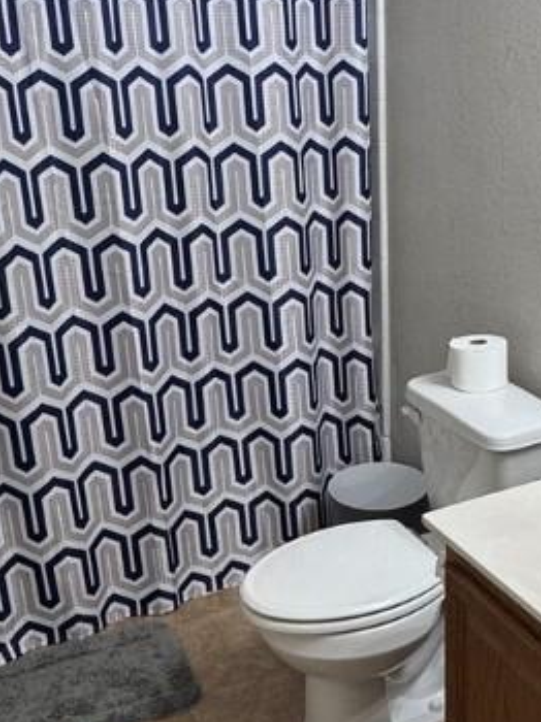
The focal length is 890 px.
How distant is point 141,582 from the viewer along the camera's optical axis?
2.68m

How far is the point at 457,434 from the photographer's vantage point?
78.6 inches

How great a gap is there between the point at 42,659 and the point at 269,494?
77 centimetres

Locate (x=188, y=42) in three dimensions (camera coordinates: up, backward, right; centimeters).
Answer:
(83, -235, -20)

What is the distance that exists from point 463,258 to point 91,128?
1.00m

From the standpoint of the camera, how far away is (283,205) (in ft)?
8.42

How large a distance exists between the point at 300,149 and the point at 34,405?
3.30 feet

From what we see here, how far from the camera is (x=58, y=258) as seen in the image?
2365 millimetres

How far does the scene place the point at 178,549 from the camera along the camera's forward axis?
270 cm

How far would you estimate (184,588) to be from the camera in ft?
9.00

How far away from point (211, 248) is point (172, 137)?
315 mm

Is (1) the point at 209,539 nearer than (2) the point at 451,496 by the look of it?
No

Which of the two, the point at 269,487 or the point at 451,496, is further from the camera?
the point at 269,487

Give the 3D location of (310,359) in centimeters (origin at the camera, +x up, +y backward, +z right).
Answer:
(0, -273, 13)

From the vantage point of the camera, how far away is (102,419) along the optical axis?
2515 millimetres

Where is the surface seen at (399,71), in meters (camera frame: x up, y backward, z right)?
(0.82, -2.48, 0.37)

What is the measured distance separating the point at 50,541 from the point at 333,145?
1362 mm

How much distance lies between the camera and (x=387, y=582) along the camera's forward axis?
6.30 feet

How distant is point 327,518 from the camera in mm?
2806

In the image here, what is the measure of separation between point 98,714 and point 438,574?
944 mm

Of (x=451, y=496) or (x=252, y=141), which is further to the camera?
(x=252, y=141)
